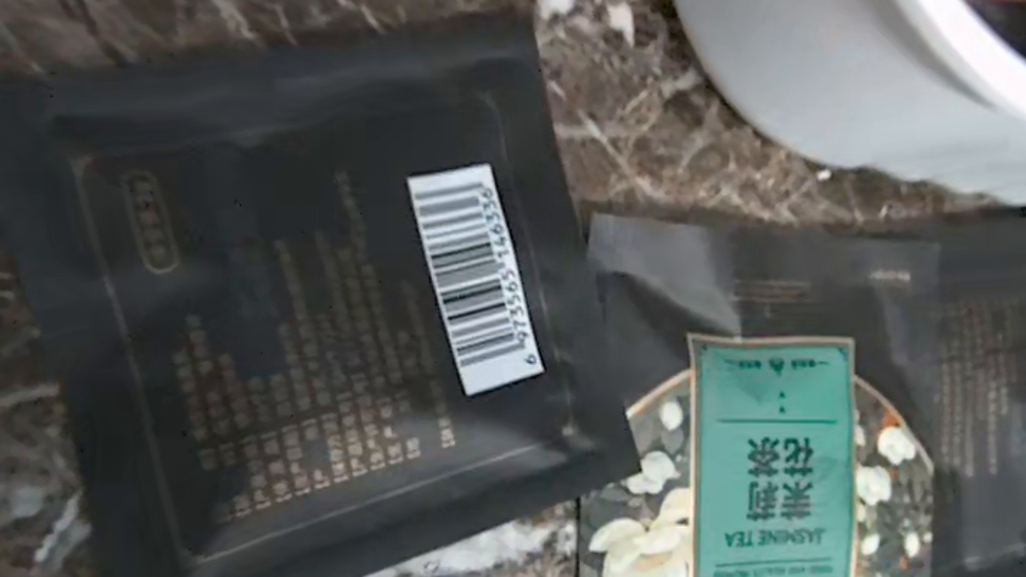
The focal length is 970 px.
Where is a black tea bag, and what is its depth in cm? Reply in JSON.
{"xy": [294, 224], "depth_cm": 15.2}
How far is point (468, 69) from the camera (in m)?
0.167
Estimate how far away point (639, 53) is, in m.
0.185
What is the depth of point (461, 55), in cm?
16.7
